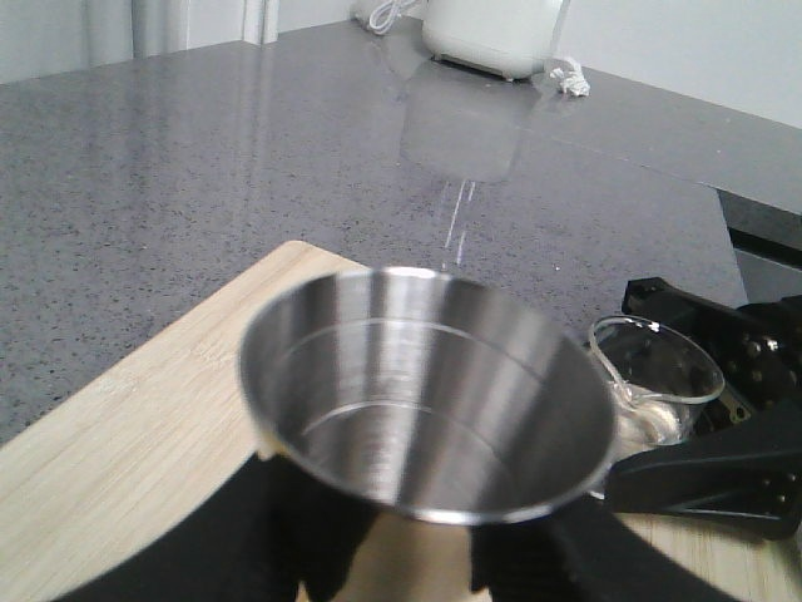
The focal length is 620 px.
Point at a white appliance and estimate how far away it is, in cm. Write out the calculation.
Location: (495, 30)
Opposite edges: (424, 40), (557, 40)
Apparent size = 557 - 424 = 133 px
True size ≈ 20.9 cm
Distance from the camera = focal length × true size / apparent size = 620 × 20.9 / 133 = 97.4 cm
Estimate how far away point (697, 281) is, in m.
0.491
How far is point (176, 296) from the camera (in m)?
0.327
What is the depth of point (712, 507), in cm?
23.3
